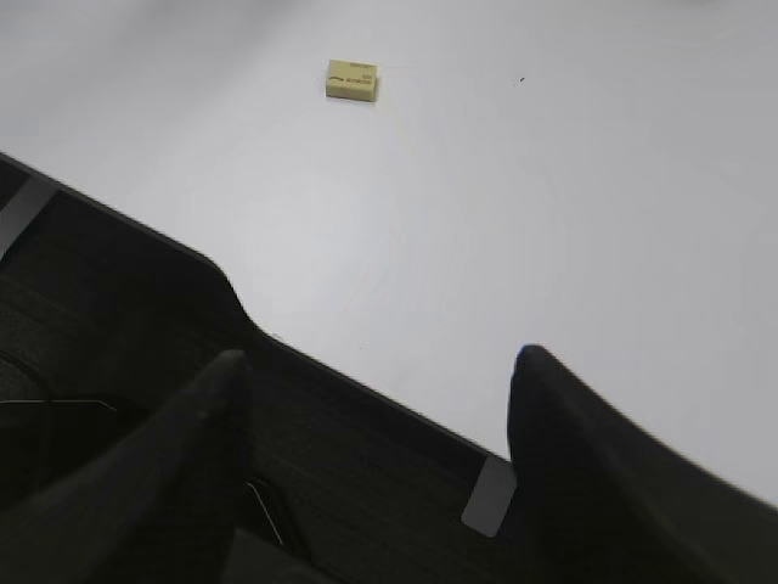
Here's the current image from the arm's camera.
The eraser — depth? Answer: About 381 mm
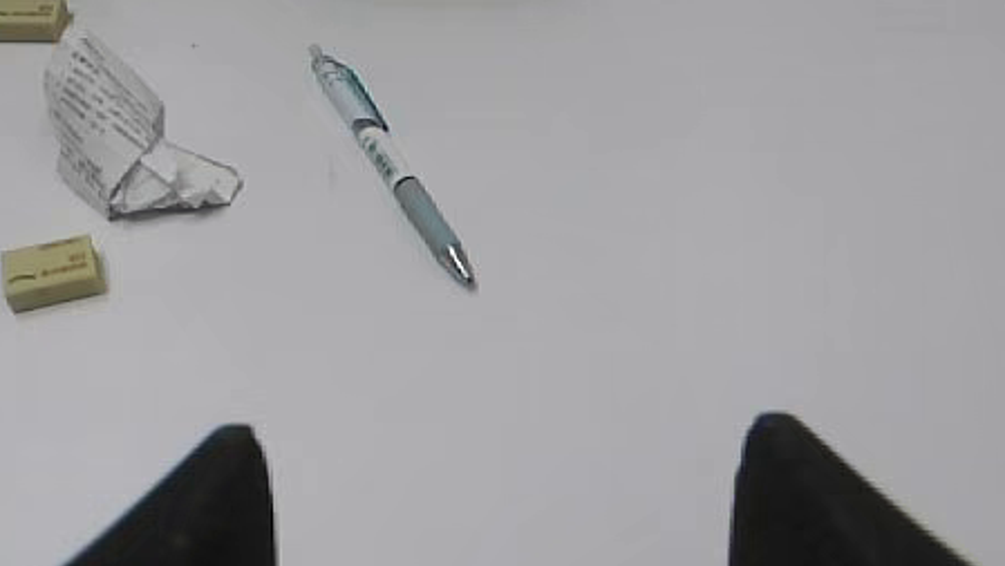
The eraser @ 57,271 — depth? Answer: About 400 mm
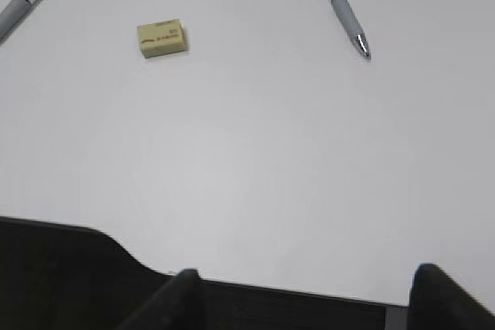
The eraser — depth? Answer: About 360 mm
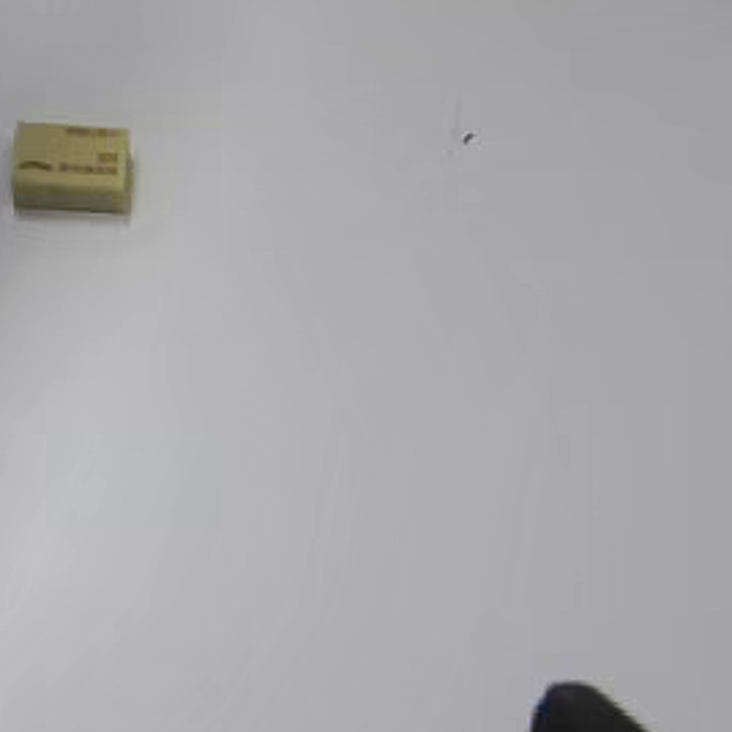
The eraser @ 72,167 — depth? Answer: About 366 mm
